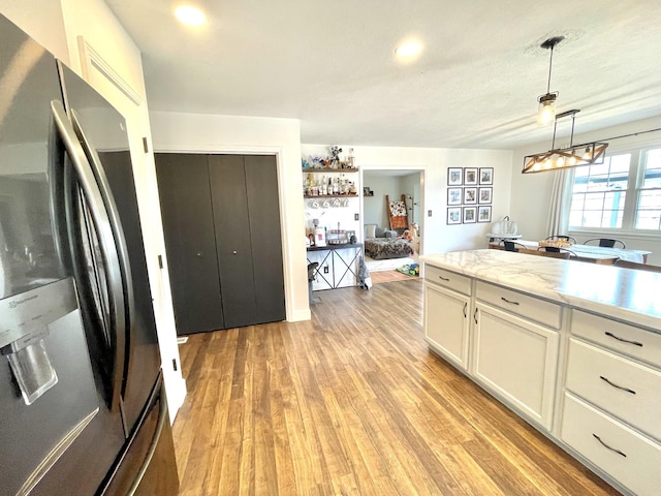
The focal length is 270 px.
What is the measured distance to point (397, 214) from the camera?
9.07 meters

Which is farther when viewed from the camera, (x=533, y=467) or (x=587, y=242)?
(x=587, y=242)

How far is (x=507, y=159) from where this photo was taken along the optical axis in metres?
5.39

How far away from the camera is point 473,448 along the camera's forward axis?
4.98 ft

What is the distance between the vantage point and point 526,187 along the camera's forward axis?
519cm

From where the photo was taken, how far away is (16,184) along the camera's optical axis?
0.51 meters

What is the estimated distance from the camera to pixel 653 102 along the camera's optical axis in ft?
9.80

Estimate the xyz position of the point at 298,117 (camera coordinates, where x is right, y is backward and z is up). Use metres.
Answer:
(-0.34, -2.98, 1.43)

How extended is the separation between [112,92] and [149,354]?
133 cm

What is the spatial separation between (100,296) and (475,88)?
3.02 metres

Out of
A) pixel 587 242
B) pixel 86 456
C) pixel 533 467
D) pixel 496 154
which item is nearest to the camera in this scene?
pixel 86 456

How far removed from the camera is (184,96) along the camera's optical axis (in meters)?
2.37

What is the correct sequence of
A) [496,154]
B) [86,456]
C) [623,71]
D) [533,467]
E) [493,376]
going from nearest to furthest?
[86,456], [533,467], [493,376], [623,71], [496,154]

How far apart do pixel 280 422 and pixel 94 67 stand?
7.00ft

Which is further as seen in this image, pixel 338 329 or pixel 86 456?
pixel 338 329

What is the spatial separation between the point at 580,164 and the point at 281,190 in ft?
9.20

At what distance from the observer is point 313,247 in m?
4.16

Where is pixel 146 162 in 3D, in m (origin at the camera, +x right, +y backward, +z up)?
(-1.20, -1.78, 0.56)

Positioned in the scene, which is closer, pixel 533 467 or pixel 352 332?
pixel 533 467

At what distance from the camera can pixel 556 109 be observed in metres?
3.05

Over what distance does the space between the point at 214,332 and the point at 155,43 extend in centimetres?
263

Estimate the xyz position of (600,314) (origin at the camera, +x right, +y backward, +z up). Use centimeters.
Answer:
(121, -122, -30)

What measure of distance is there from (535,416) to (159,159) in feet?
11.9
